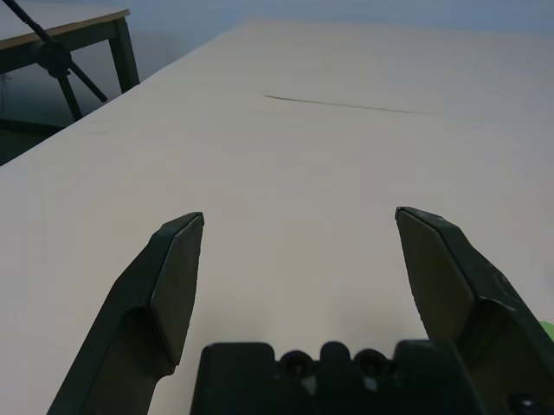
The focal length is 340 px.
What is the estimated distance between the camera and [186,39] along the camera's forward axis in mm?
1190

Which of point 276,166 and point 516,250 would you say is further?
point 276,166

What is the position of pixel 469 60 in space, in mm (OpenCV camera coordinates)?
(351, -273, 619)

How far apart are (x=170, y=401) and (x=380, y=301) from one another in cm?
11.9

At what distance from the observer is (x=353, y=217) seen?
252 mm

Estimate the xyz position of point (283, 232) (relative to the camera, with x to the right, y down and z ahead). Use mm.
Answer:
(4, 16, 235)

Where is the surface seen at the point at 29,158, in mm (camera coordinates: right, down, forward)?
(-218, -44, 298)

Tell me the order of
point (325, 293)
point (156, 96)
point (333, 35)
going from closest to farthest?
1. point (325, 293)
2. point (156, 96)
3. point (333, 35)

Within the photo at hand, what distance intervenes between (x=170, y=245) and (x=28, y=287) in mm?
149

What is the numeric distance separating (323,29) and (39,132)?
1978 millimetres

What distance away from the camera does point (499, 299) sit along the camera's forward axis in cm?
7.4

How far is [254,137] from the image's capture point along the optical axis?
1.148 feet

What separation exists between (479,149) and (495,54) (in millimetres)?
437

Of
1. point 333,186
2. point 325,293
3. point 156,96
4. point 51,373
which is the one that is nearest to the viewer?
point 51,373

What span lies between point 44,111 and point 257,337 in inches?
90.89

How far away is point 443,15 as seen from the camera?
82.3 cm

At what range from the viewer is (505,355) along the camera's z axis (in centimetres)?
7.2

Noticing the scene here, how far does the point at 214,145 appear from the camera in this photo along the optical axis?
33.1 centimetres

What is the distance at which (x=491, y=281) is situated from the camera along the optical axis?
79mm

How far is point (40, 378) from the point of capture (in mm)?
150

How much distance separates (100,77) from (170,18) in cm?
75.4

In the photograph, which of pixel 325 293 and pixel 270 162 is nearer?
pixel 325 293

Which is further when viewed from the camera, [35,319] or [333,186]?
[333,186]
